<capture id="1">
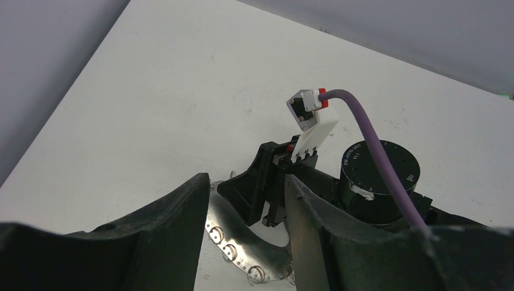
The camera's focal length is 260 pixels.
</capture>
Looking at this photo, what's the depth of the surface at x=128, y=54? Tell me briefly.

It's 46.9cm away.

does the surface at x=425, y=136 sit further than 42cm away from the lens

Yep

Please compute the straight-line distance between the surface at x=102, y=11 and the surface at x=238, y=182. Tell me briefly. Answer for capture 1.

Estimated: 42.5cm.

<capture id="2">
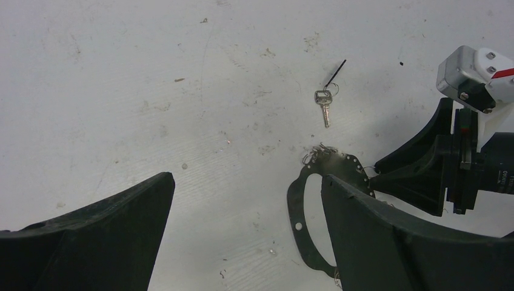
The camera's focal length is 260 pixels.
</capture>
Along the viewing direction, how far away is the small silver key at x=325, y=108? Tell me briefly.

Close to 35.5cm.

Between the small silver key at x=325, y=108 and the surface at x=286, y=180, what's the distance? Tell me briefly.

Best guess: 11.3cm.

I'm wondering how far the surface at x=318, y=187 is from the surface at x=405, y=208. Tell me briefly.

They're about 12.5cm apart.

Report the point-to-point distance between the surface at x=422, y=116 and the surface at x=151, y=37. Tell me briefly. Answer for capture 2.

Approximately 39.2cm.

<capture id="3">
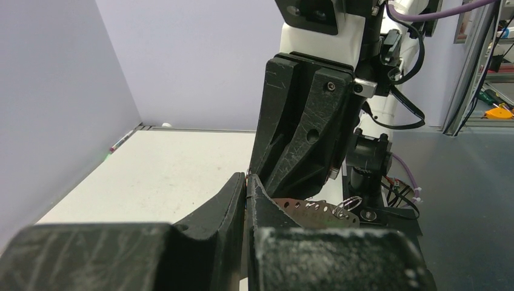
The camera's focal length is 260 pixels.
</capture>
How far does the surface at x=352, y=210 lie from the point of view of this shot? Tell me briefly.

Close to 53.4cm.

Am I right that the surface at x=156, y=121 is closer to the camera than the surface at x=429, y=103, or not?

Nope

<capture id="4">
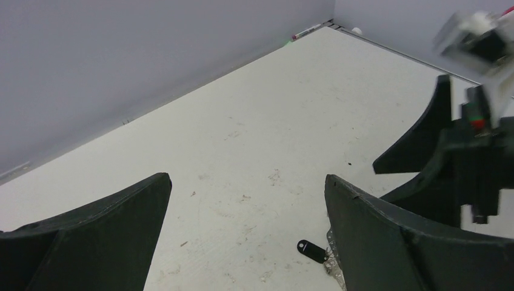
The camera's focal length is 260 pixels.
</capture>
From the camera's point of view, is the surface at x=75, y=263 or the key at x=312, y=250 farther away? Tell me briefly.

Probably the key at x=312, y=250.

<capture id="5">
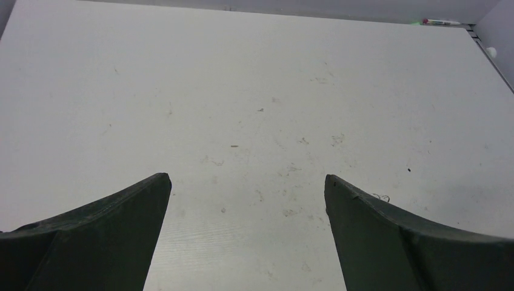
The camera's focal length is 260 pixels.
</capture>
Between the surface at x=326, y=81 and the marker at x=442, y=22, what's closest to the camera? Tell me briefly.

Should be the surface at x=326, y=81.

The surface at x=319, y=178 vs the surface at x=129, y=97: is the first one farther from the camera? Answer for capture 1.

Nope

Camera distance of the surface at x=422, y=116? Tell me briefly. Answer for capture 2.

It's about 37.9cm away.

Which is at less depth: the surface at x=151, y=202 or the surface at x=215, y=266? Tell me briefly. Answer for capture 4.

Should be the surface at x=151, y=202.

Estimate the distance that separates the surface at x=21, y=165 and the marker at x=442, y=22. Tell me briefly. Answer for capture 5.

104.5cm

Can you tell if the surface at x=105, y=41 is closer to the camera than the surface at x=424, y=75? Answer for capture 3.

Nope

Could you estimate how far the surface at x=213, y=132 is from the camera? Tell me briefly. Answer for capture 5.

About 44.7cm.

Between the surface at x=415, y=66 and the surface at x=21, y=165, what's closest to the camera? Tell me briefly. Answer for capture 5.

Should be the surface at x=21, y=165.

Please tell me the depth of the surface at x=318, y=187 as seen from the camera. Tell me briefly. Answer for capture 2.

It's 33.2cm away.

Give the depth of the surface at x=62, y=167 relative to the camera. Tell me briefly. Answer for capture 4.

About 55.5cm.

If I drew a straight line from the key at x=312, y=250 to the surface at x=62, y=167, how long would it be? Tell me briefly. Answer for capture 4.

The distance is about 53.5cm.

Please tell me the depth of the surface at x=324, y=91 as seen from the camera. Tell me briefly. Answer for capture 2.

The depth is 36.1cm.

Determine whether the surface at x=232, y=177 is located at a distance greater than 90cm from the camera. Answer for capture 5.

Nope

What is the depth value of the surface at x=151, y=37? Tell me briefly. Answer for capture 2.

That's 33.6cm.

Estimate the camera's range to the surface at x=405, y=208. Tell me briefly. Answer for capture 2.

Roughly 34.6cm from the viewpoint.

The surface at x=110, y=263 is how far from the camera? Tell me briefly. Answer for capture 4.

About 9.0cm from the camera.

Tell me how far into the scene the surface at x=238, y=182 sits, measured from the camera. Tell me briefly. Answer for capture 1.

That's 32.7cm.

